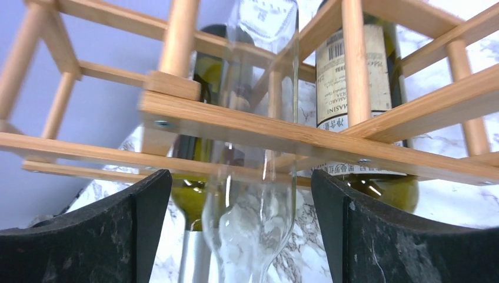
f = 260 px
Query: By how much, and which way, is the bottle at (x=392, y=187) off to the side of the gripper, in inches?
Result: Roughly 4.2 in to the right.
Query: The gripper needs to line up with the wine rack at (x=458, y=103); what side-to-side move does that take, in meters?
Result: That's 0.082 m to the right.
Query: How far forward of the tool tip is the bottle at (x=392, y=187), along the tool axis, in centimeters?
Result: 1.1 cm from the fingertips.
